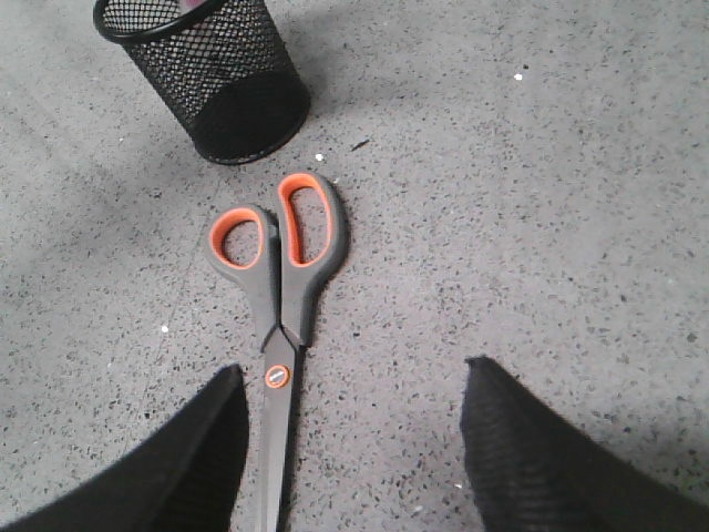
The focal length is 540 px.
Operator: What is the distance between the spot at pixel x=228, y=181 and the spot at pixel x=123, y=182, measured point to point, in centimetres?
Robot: 8.0
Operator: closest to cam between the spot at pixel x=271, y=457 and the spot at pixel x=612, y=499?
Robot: spot at pixel x=612, y=499
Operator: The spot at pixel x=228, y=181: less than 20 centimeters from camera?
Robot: no
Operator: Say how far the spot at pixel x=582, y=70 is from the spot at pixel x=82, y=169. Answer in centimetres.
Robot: 32.7
